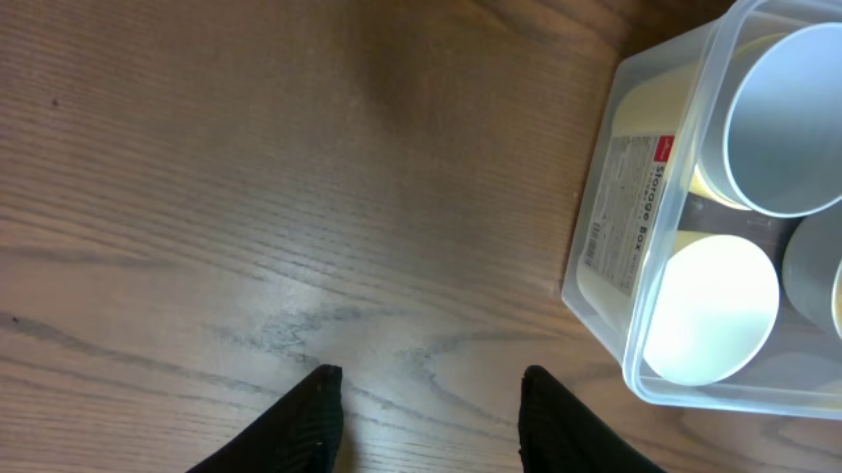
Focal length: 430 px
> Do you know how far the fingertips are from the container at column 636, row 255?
Approx. 5.8 in
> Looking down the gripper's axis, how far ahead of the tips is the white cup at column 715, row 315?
Approx. 4.0 in
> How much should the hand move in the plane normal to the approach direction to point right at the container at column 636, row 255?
3.9 in right, 0.8 in down
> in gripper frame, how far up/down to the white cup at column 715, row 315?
2.1 in down
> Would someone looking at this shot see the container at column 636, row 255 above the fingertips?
Yep
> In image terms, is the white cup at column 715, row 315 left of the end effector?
Nope
